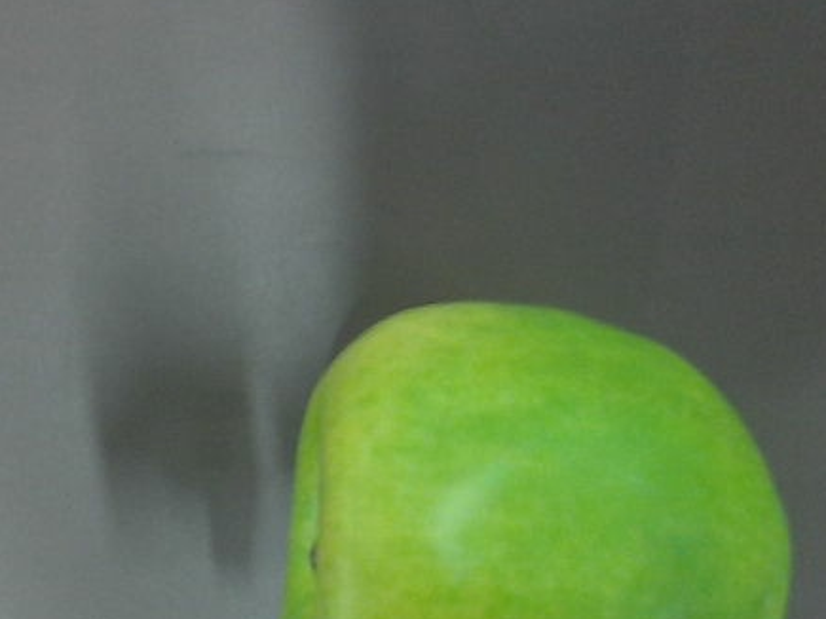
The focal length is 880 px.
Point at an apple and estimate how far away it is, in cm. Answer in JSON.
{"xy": [536, 562], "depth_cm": 13.4}
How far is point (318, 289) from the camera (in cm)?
17.3
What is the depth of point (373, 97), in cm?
16.4
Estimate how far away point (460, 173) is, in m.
0.167
